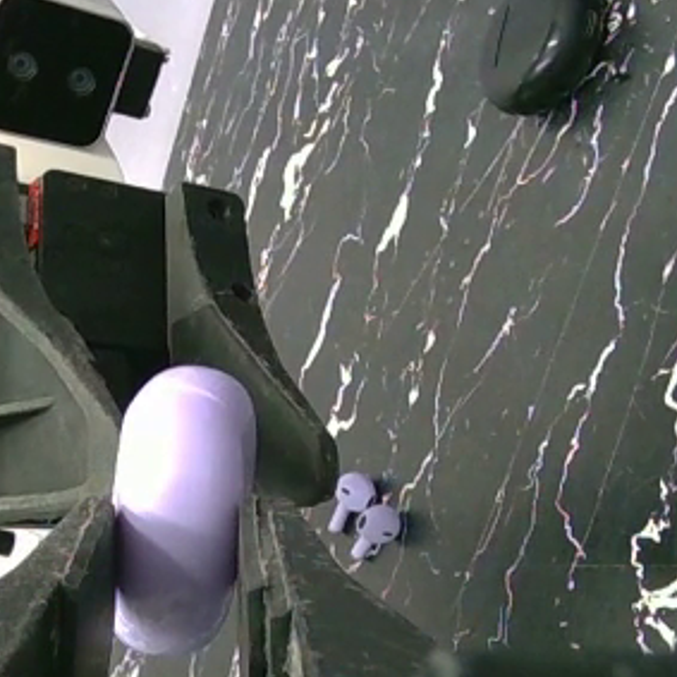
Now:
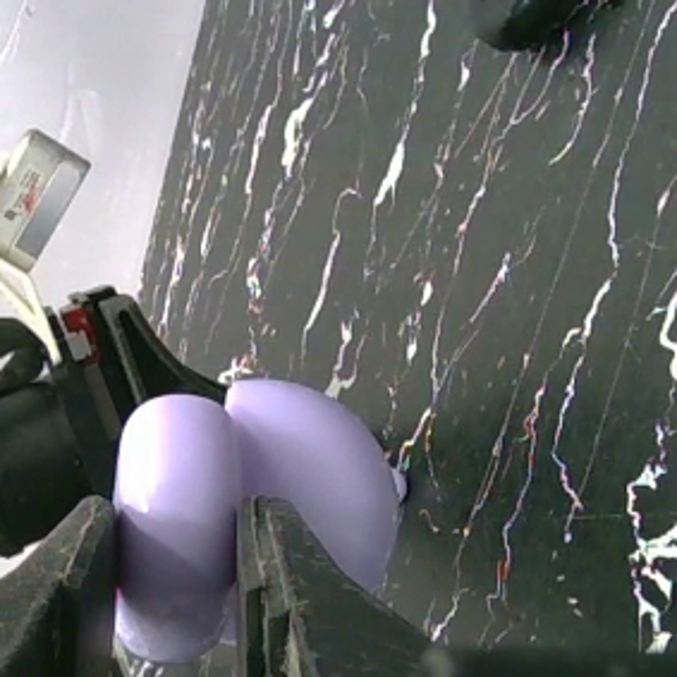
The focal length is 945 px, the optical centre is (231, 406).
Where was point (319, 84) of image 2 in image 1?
[320, 131]
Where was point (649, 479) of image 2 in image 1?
[653, 532]
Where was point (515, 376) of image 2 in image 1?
[519, 427]
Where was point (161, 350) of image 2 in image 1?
hidden
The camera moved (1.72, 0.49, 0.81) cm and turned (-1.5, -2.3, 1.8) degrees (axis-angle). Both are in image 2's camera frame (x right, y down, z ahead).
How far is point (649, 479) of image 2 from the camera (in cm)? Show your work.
Match in image 1: (653, 532)
Lens distortion: small
Corrected for the turn = (653, 532) rotated by (1.5, 2.3, -1.8) degrees = (701, 495)
Parallax in x = 701 - 649 = 52 px
Pixels from centre = 701 - 231 = 470 px
Depth = (focal length × move right - pixels from centre × move ahead) / parallax = (945 × 1.72 - 470 × 0.81) / 52 = (1625.4 - 380.7) / 52 = 1244.7 / 52 = 23.9 cm
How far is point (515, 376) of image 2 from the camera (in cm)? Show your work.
Match in image 1: (519, 427)
Lens distortion: small
Corrected for the turn = (519, 427) rotated by (1.5, 2.3, -1.8) degrees = (561, 393)
Parallax in x = 561 - 515 = 46 px
Pixels from centre = 561 - 231 = 330 px
Depth = (focal length × move right - pixels from centre × move ahead) / parallax = (945 × 1.72 - 330 × 0.81) / 46 = (1625.4 - 267.3) / 46 = 1358.1 / 46 = 29.5 cm
